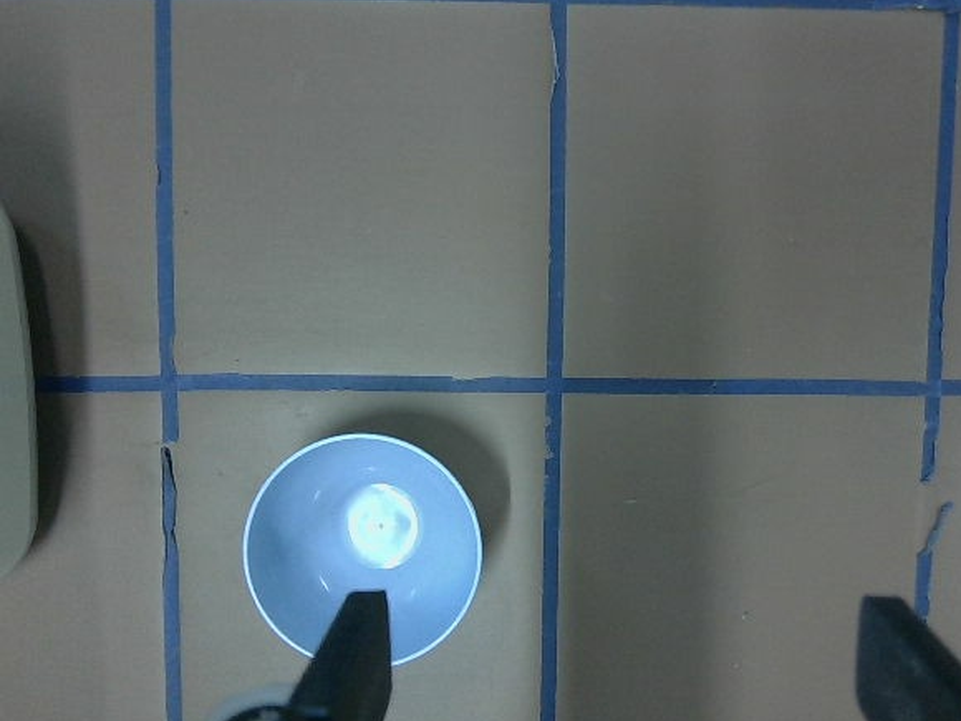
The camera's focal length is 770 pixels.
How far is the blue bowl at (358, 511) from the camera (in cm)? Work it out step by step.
Actual span ≈ 13.9 cm
Edges: (244, 535), (481, 558)
Span in the image = √((481 - 244)² + (558 - 535)²) = 238 px
Depth = focal length × actual span / span in the image = 770 × 13.9 / 238 = 45.0 cm
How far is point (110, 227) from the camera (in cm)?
47.8
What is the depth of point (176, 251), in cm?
48.0
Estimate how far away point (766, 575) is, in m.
0.50
